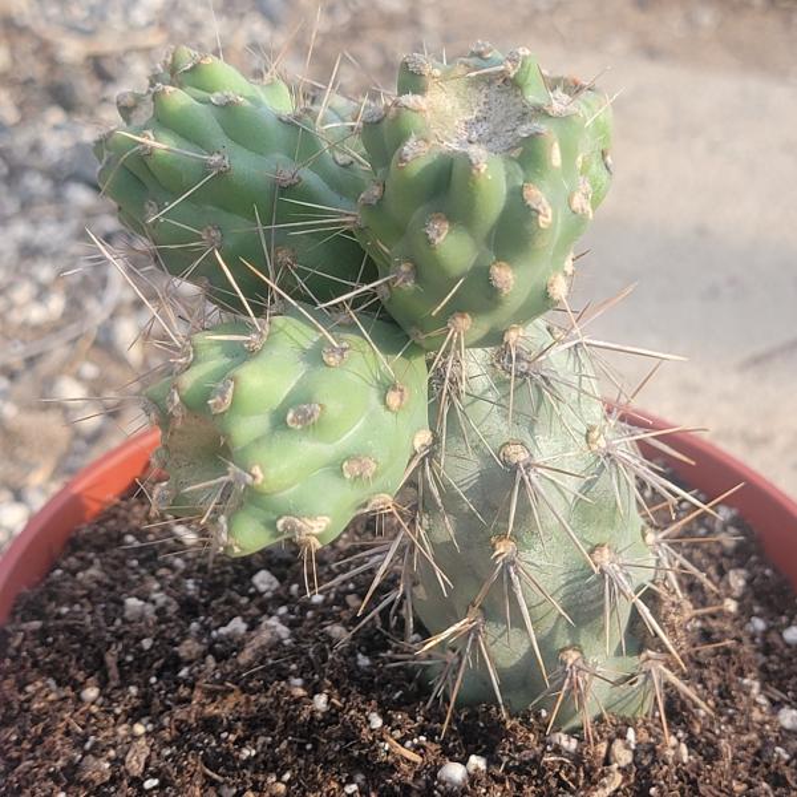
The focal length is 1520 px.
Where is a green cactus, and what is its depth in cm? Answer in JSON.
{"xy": [359, 384], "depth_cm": 20.7}
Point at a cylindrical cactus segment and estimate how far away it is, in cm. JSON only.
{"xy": [533, 537], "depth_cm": 24.2}
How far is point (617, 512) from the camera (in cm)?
24.5
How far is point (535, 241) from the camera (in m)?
0.199
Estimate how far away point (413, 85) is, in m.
0.208
